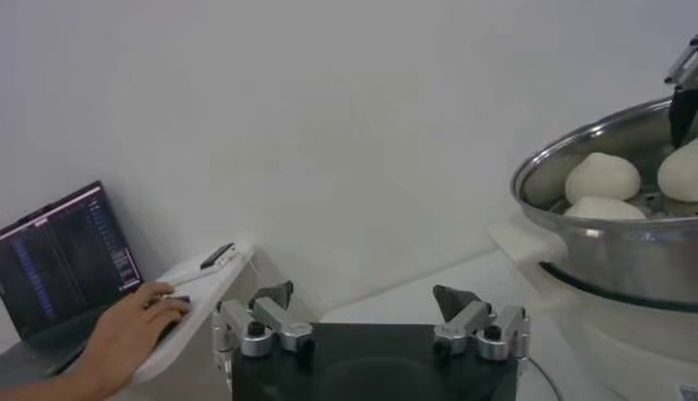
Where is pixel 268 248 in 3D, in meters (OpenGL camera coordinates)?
(-0.170, -0.097, -0.745)

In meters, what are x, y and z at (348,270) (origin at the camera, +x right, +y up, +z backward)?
(-0.005, -0.142, -0.741)

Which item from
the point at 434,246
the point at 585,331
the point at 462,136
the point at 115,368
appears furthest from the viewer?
the point at 434,246

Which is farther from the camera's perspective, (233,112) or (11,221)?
(11,221)

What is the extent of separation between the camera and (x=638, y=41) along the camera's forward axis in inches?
22.24

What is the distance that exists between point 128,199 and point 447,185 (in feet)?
2.133

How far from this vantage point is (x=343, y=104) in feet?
2.117

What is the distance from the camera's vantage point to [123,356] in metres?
0.414

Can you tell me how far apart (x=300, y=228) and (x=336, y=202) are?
9.3cm

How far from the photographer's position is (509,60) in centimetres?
59.5

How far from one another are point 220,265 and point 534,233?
52.4cm

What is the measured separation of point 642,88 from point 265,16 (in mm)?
643

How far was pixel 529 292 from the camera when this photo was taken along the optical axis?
0.363 metres

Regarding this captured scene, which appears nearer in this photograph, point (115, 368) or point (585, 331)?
point (585, 331)

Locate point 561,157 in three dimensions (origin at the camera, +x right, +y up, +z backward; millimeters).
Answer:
(257, 54, -436)

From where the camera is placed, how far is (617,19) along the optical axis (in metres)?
0.558

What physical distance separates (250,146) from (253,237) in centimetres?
18.6

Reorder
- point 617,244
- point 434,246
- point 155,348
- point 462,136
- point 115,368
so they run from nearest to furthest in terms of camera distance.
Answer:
point 617,244
point 115,368
point 155,348
point 462,136
point 434,246

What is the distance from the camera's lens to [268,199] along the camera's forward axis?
28.08 inches

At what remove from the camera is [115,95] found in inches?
26.81

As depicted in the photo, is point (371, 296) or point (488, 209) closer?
point (488, 209)

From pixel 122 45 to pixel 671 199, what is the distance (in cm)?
85.5

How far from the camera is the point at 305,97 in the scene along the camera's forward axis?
2.127 ft
